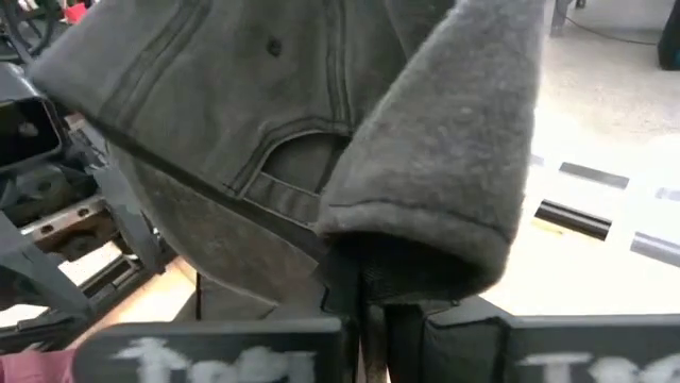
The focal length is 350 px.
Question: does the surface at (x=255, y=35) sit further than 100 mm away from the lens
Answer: yep

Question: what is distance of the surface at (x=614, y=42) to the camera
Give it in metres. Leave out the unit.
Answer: 2.393

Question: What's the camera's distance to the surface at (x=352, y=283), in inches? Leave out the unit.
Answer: 2.8

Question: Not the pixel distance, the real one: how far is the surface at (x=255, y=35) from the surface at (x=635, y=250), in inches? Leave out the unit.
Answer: 18.3

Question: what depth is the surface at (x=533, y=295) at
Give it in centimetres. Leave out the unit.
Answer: 38.2

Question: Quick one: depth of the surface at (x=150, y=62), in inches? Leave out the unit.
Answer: 5.3

